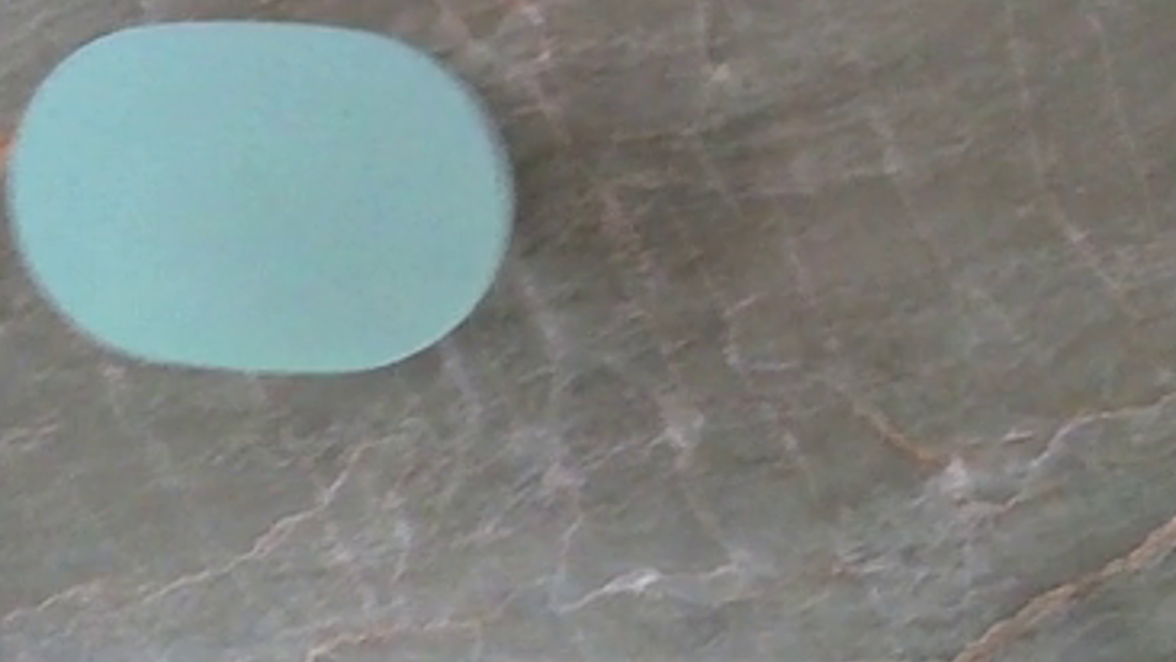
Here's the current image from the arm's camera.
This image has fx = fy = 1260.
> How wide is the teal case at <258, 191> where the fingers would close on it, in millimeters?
about 40 mm
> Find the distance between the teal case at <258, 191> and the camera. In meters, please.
about 0.144 m
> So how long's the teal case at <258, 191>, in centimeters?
about 6.0 cm
